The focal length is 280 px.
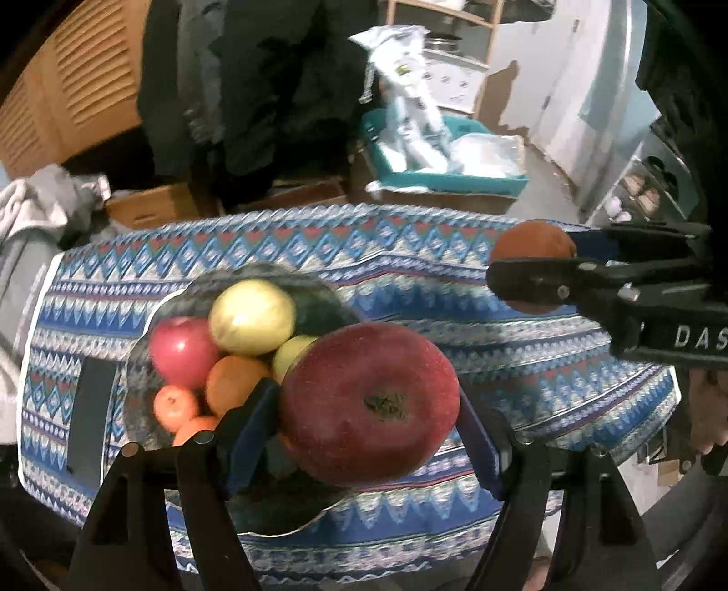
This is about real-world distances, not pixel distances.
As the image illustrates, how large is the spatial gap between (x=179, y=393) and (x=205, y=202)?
27.00 inches

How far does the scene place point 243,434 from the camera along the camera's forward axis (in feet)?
0.245

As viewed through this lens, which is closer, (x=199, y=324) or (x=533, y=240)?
(x=533, y=240)

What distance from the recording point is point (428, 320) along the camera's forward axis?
27.4 cm

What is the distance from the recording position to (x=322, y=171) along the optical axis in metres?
0.731

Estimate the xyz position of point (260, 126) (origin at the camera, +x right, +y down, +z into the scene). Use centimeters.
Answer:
(-18.3, -32.4, 40.1)

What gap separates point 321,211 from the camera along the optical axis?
0.339m

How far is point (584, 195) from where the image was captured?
1106 mm

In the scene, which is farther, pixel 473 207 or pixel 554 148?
pixel 554 148

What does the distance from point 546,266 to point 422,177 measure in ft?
1.414

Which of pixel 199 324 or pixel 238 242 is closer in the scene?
pixel 199 324

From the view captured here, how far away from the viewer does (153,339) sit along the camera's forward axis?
192 millimetres

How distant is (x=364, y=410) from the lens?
0.082 meters

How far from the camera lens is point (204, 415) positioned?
20.8 cm

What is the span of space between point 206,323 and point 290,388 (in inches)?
6.49

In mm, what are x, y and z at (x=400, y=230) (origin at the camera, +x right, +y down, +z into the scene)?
(45, -89, 319)

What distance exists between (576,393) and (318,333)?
1.075 feet

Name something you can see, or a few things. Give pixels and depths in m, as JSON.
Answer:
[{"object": "apple", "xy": [371, 400], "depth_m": 0.083}, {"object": "bowl", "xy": [150, 437], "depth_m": 0.196}]
